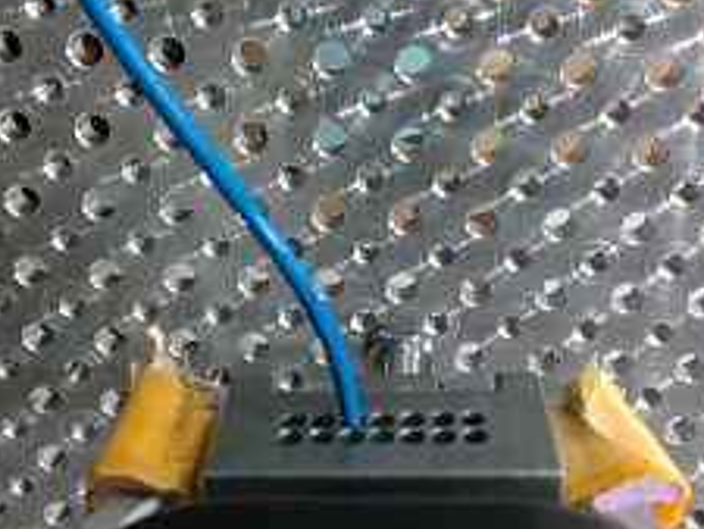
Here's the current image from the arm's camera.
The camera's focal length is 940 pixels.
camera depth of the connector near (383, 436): 104 millimetres
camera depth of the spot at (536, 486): 97 millimetres
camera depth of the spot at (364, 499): 94 millimetres
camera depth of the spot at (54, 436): 277 millimetres
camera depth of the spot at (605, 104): 231 millimetres
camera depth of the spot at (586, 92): 230 millimetres
